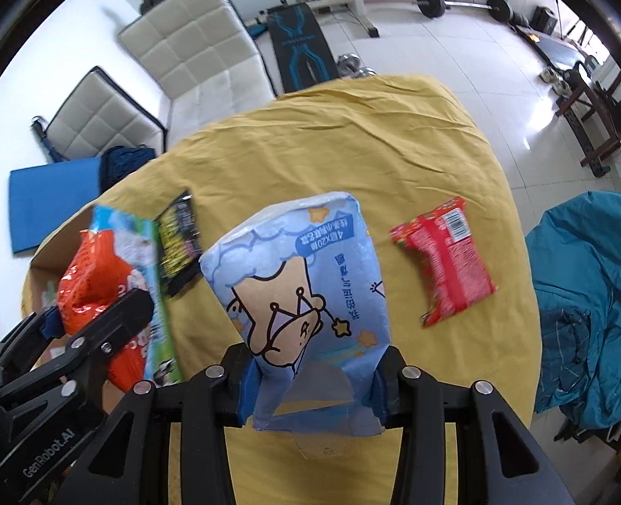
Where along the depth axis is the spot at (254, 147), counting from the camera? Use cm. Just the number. 28.6
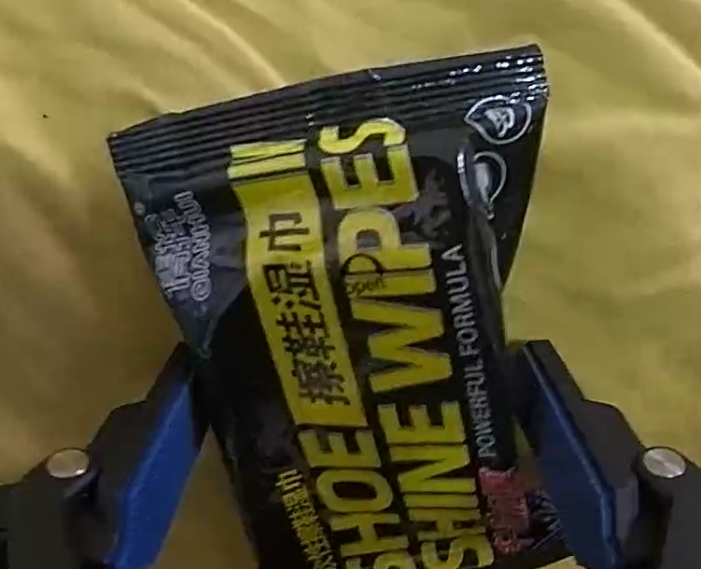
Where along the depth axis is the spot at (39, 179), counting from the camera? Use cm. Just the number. 12.5
